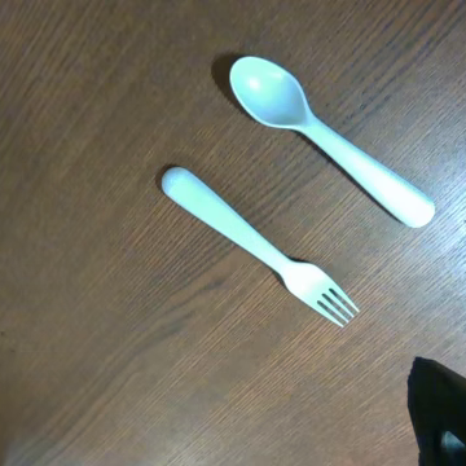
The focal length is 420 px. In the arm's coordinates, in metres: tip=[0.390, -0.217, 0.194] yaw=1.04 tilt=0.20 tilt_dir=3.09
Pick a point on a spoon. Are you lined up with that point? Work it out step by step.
Spoon: at (267, 88)
Spot straight below the gripper: (213, 212)
Gap right in the picture ≈ 0.032 m
Gap up in the picture ≈ 0.079 m
Picture right, in the arm's axes = (cos(yaw), sin(yaw)) = (cos(1.04), sin(1.04)) = (0.506, 0.862)
Picture up, in the arm's axes = (-sin(yaw), cos(yaw)) = (-0.862, 0.506)
Move = gap right × picture right + gap up × picture up = 0.032 × (0.506, 0.862) + 0.079 × (-0.862, 0.506) = (-0.052, 0.068) m
Goal = tip + move = (0.390, -0.217) + (-0.052, 0.068) = (0.338, -0.149) m
Length of the move = √((-0.052)² + 0.068²) = 0.086 m
Lined up (within 0.02 m)? 0.086 ≥ 0.02, so no
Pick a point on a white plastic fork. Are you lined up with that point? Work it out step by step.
White plastic fork: at (307, 280)
Spot straight below the gripper: (213, 212)
Gap right in the picture ≈ 0.066 m
Gap up in the picture ≈ -0.047 m
Picture right, in the arm's axes = (cos(yaw), sin(yaw)) = (cos(1.04), sin(1.04)) = (0.506, 0.862)
Picture up, in the arm's axes = (-sin(yaw), cos(yaw)) = (-0.862, 0.506)
Move = gap right × picture right + gap up × picture up = 0.066 × (0.506, 0.862) + (-0.047) × (-0.862, 0.506) = (0.074, 0.033) m
Goal = tip + move = (0.390, -0.217) + (0.074, 0.033) = (0.464, -0.184) m
Length of the move = √(0.074² + 0.033²) = 0.081 m
Lined up (within 0.02 m)? 0.081 ≥ 0.02, so no
